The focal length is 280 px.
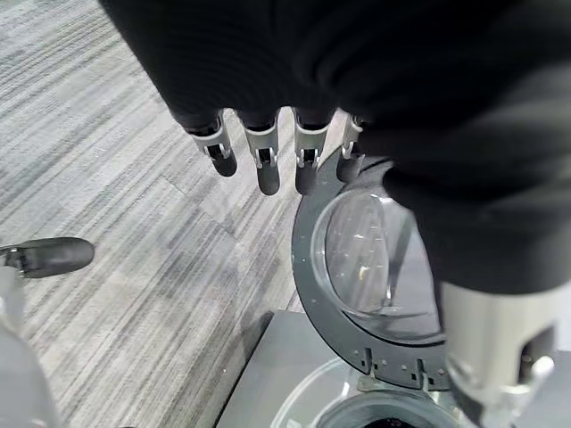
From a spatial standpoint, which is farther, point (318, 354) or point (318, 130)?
point (318, 354)

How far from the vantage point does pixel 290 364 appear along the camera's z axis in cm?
60.0

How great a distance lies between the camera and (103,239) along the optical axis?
1.719ft

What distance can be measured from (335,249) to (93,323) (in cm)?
45.5

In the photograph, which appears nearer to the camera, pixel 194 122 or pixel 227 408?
pixel 194 122

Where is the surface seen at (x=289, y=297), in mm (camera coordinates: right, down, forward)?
(-7, 200, 825)

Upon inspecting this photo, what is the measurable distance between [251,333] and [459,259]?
2.356 feet

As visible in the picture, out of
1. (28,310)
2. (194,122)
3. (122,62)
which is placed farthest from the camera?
(122,62)

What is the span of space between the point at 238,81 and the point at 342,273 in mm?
463

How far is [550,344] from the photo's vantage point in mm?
75

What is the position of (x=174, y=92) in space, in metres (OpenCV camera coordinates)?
(-0.033, -0.039, 0.078)

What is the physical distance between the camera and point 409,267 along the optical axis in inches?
17.21

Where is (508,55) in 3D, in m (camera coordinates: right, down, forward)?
(0.035, -0.028, 0.044)

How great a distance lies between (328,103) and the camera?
79 mm

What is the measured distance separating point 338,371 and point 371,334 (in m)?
0.12

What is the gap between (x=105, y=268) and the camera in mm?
522

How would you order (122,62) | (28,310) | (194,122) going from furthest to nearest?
1. (122,62)
2. (28,310)
3. (194,122)

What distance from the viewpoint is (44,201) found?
0.47 m

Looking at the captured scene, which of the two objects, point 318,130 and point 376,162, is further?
point 376,162

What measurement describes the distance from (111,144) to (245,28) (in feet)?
2.02

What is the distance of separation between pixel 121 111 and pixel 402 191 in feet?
2.19

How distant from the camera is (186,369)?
0.60m

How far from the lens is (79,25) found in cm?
53.2
